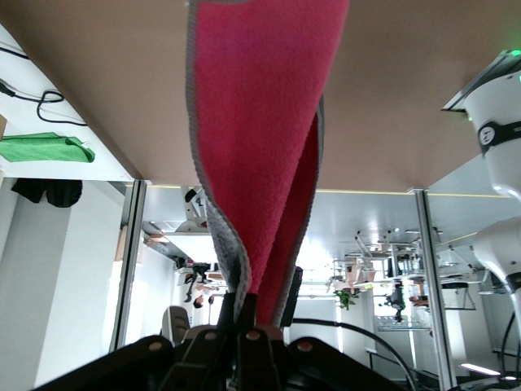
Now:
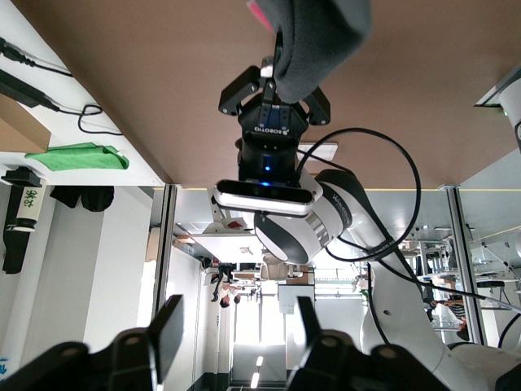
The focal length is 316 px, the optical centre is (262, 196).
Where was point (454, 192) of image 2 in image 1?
[423, 195]
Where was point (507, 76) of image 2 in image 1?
[472, 81]
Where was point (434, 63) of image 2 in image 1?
[404, 64]
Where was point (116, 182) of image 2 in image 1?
[81, 175]
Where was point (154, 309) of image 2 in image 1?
[118, 309]
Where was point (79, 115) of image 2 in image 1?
[38, 102]
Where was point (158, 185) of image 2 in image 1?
[127, 180]
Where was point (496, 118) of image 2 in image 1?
[462, 123]
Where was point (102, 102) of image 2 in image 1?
[63, 88]
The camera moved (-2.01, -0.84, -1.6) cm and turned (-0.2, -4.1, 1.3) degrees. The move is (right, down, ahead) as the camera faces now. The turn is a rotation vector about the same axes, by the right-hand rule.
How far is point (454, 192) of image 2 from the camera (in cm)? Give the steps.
In image 1: (423, 195)
Lens distortion: small
Corrected for the turn = (423, 195) rotated by (0.2, 4.1, -1.3) degrees = (453, 190)
Shift in y = 190 - 192 = -2 px, too small to triangulate
Depth ≈ 127.7 cm
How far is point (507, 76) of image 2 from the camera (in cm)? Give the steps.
In image 1: (472, 81)
Lens distortion: small
Corrected for the turn = (472, 81) rotated by (0.2, 4.1, -1.3) degrees = (504, 68)
Shift in y = 68 - 76 = -8 px, too small to triangulate
Depth ≈ 66.1 cm
